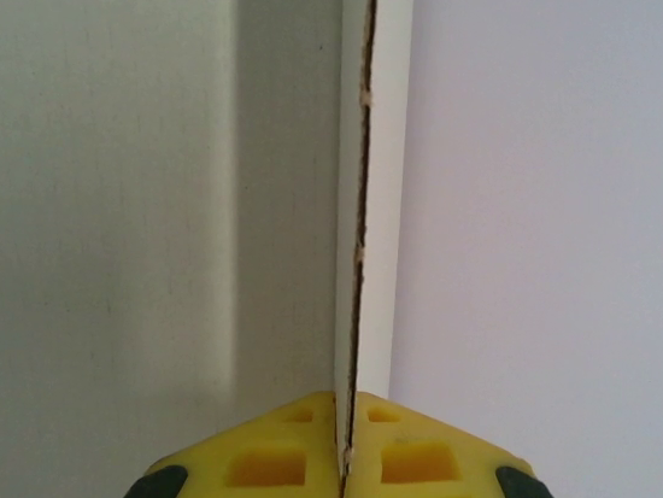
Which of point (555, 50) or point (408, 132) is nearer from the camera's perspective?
point (555, 50)

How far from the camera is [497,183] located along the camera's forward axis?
0.481m

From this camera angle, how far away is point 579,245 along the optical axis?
0.453m

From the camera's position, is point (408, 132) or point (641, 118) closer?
point (641, 118)

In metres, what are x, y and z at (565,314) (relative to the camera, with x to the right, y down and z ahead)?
(0.233, 0.065, 0.466)

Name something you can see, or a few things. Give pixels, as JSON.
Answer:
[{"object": "box", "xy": [376, 186]}]

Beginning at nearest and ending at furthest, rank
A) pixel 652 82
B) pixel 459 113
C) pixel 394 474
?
pixel 394 474
pixel 652 82
pixel 459 113

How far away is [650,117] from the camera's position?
0.412m

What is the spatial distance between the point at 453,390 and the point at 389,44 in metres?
0.371

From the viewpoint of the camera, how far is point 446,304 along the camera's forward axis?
522 millimetres

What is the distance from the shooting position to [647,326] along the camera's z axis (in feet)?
1.424

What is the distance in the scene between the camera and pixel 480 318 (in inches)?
19.92

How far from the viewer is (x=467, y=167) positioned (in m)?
0.492

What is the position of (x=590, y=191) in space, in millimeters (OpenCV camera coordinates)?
(246, -55, 442)

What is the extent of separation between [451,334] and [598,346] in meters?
0.144

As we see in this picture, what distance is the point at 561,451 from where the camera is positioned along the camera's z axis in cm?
48.3

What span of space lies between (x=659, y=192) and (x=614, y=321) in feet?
0.415

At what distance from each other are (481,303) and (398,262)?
10.1cm
